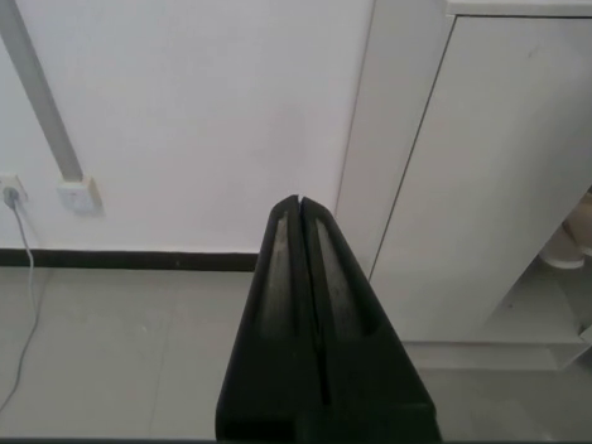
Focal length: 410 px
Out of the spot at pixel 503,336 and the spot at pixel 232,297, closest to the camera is the spot at pixel 503,336.
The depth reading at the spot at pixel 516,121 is 0.480 m.
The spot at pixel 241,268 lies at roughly 1.104 m from the camera.
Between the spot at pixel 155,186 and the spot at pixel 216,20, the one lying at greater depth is the spot at pixel 155,186.
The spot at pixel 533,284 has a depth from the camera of 0.992 m.
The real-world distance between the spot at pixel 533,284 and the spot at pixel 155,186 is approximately 0.890 m.
